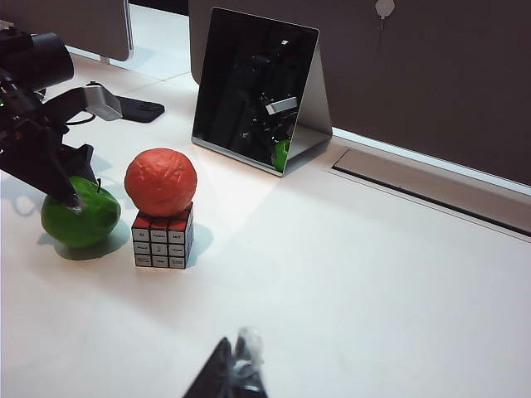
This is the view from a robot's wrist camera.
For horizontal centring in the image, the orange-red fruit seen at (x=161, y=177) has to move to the right.
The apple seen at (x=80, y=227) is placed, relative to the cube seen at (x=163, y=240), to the left in this shot.
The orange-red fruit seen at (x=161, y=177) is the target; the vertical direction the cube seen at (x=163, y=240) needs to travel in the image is up.
